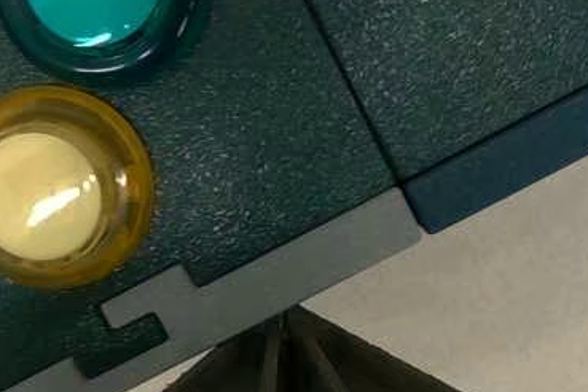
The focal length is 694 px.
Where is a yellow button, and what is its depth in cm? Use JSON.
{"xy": [48, 185], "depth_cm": 10.7}
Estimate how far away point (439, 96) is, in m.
0.11
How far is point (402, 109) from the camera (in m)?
0.11
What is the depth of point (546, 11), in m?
0.11
